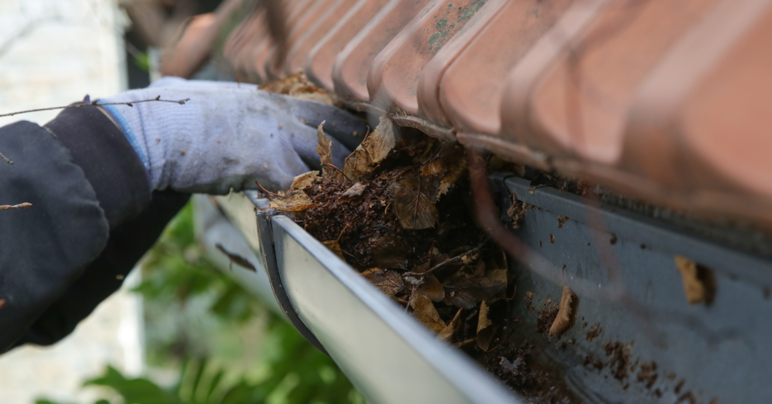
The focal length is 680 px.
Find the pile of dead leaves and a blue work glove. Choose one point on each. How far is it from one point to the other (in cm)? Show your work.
Pile of dead leaves: pixel (406, 229), depth ≈ 41.4 cm
Blue work glove: pixel (228, 135), depth ≈ 54.3 cm
Difference in the image plane ≈ 15.5 cm
Depth difference = 54.3 − 41.4 = 12.9 cm
Straight-line distance = √(difference in the image plane² + depth difference²) = √(15.5² + 12.9²) = 20.2 cm
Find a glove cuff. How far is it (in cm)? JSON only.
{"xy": [128, 134], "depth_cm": 53.4}
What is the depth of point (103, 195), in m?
0.516
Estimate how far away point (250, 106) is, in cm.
55.3
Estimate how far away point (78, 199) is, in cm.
49.1
